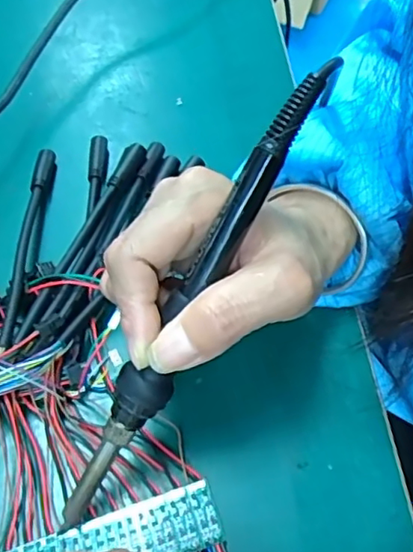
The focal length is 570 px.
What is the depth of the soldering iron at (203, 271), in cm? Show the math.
Edges: (306, 77), (75, 528)
True size parallel to the image plane ~ 19.8 cm
Size in the image = sqrt((306 - 75)**2 + (528 - 77)**2) = 507 px
Distance from the camera = focal length * true size / size in the image = 570 * 19.8 / 507 = 22.3 cm
